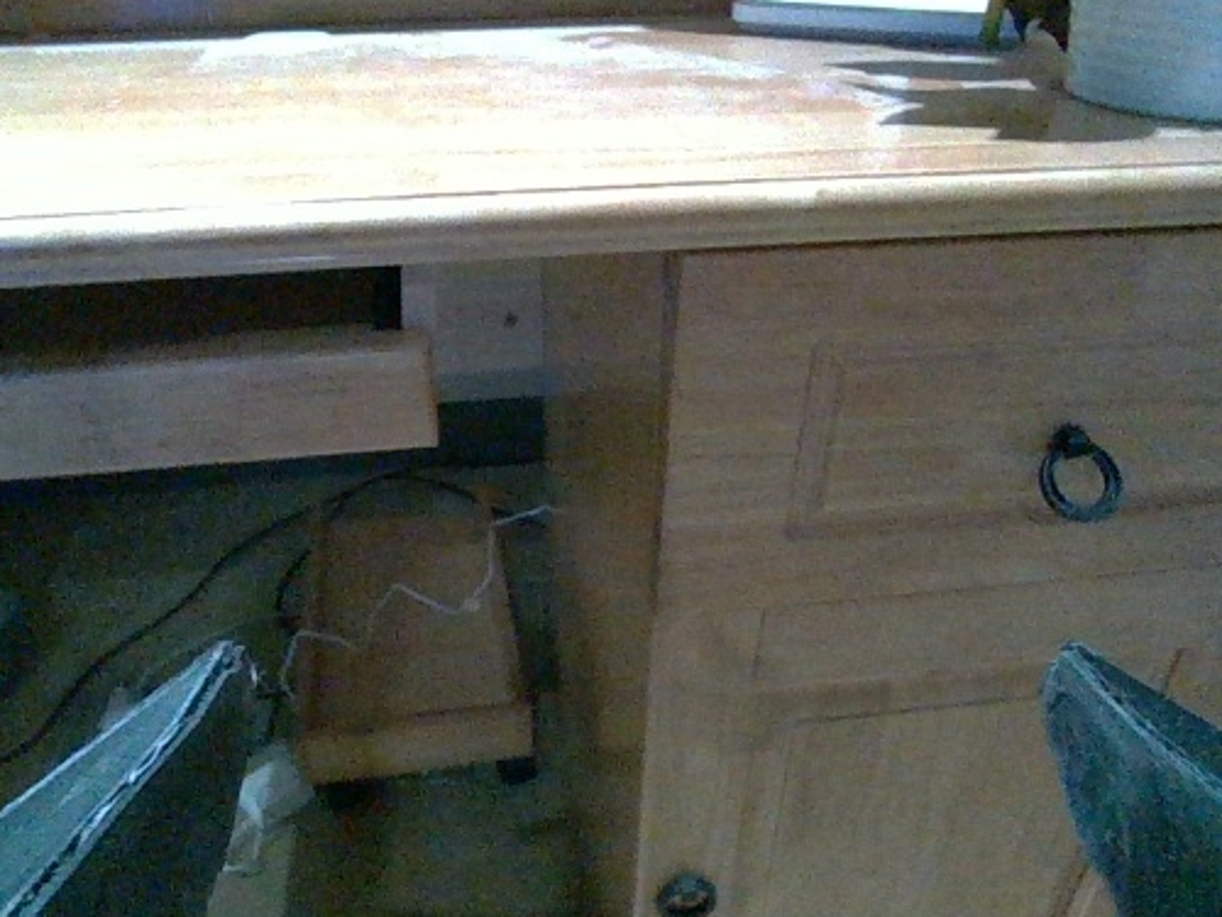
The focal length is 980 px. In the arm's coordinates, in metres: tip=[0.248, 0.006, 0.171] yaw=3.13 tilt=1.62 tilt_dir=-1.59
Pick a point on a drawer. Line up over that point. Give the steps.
Drawer: pixel (1000, 429)
Going straight down, the gripper lands at: (634, 910)
Gap right in the image: about 0.197 m
Gap up in the image: about 0.336 m
Image right, in the arm's axes = (cos(yaw), sin(yaw)) = (cos(3.13), sin(3.13)) = (-1.000, 0.012)
Image up, in the arm's axes = (-sin(yaw), cos(yaw)) = (-0.012, -1.000)
Move = gap right * image right + gap up * image up = 0.197 * (-1.000, 0.012) + 0.336 * (-0.012, -1.000) = (-0.201, -0.334) m
New position = tip + move = (0.248, 0.006) + (-0.201, -0.334) = (0.047, -0.328) m
Length of the move = sqrt((-0.201)^2 + (-0.334)^2) = 0.390 m
Lined up before moving (within 0.02 m)? 0.390 >= 0.02, so no
